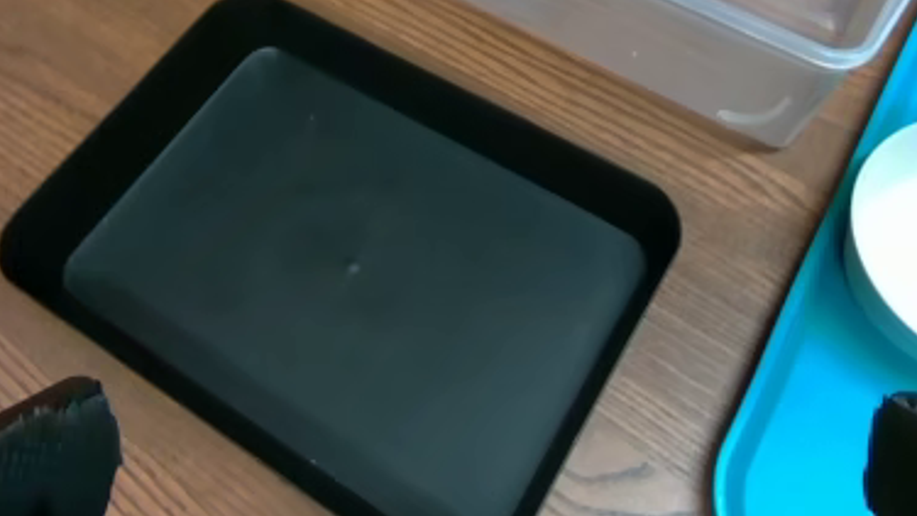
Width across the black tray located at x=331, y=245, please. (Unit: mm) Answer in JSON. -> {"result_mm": 271}
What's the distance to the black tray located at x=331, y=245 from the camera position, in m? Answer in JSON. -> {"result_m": 0.395}
